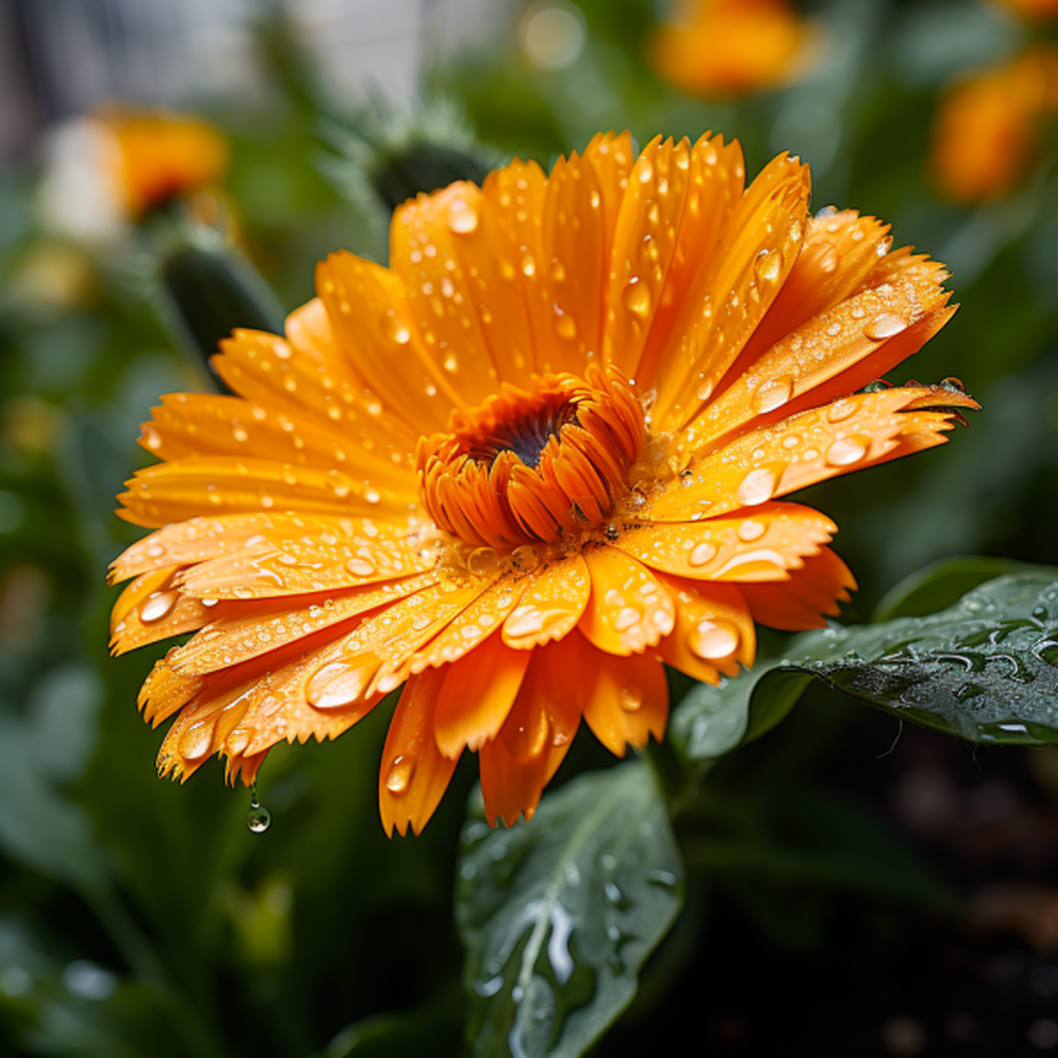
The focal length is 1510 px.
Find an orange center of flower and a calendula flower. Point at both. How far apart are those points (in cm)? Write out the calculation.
Orange center of flower: at (534, 459), depth ≈ 13.1 cm
Calendula flower: at (525, 466), depth ≈ 12.3 cm
Difference across the image ≈ 0.1 cm
Depth difference = 13.1 - 12.3 = 0.8 cm
Distance = √(difference across the image² + depth difference²) = √(0.1² + 0.8²) = 0.8 cm
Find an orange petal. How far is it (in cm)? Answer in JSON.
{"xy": [800, 454], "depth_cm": 10.5}
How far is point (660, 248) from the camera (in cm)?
12.0
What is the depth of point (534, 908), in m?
0.130
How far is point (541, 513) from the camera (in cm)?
12.3
